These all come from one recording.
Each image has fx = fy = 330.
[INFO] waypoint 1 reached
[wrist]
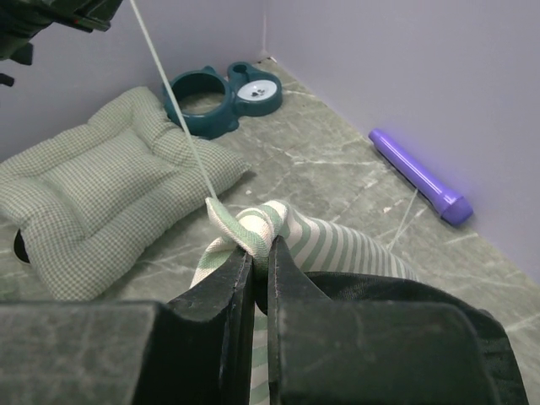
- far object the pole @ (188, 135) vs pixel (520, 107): The pole @ (188, 135)
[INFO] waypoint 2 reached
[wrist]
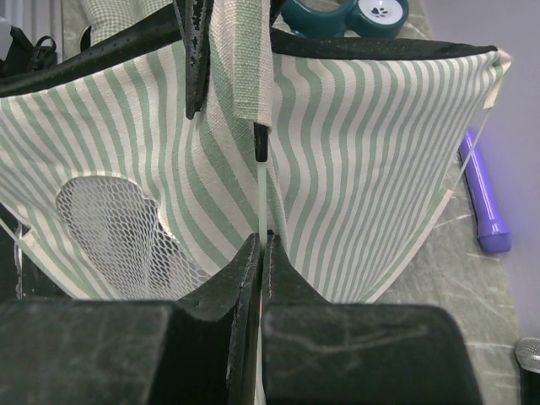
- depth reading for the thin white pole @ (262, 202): 14 cm
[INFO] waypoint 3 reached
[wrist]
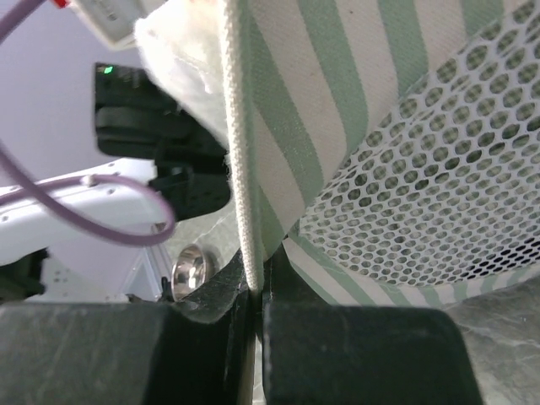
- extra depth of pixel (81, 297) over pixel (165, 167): 14 cm
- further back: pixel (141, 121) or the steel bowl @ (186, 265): The steel bowl @ (186, 265)
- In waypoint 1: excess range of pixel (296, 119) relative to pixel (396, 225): 15 cm
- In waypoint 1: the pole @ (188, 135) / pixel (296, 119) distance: 24 cm
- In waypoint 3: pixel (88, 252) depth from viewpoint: 82 cm
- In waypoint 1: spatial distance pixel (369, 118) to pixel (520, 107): 29 cm
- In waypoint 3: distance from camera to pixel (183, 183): 30 cm
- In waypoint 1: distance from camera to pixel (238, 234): 13 cm
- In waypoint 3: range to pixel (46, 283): 38 cm
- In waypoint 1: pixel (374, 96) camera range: 63 cm
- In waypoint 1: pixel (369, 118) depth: 67 cm
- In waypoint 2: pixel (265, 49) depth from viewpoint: 11 cm
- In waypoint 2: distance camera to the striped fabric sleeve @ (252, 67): 11 cm
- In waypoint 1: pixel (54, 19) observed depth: 26 cm
